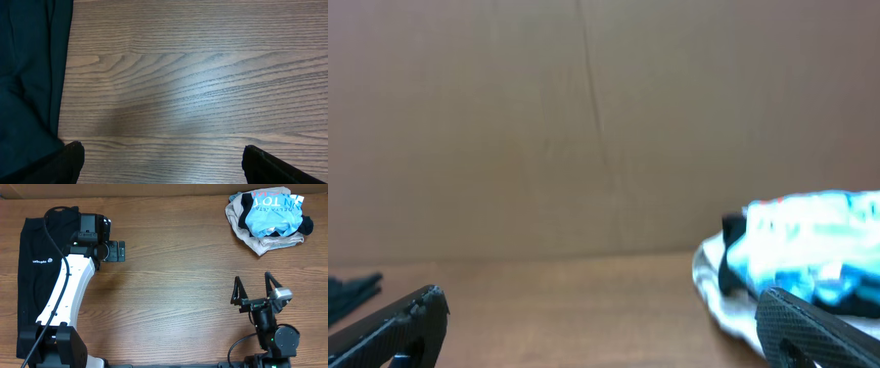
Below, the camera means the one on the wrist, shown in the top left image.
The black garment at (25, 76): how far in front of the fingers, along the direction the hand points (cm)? 15.4 cm
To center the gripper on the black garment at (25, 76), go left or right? left
